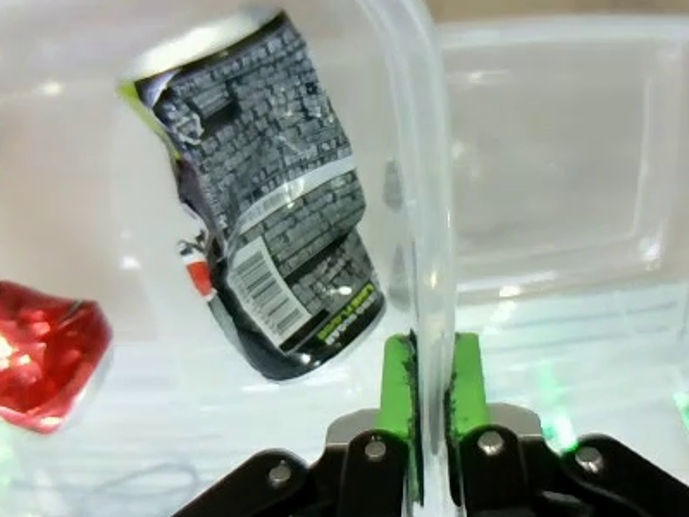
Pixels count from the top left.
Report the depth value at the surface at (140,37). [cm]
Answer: ~28.6 centimeters
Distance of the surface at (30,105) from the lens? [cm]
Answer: ~30.3 centimeters
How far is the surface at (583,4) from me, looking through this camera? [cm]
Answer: ~30.0 centimeters
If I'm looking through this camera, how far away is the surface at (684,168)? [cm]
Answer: ~35.0 centimeters
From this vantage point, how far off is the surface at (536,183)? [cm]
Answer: ~35.8 centimeters
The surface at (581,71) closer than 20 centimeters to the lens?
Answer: No
